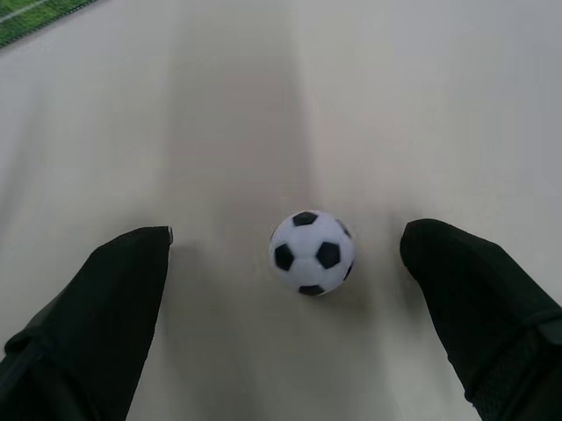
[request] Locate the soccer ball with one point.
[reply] (312, 253)
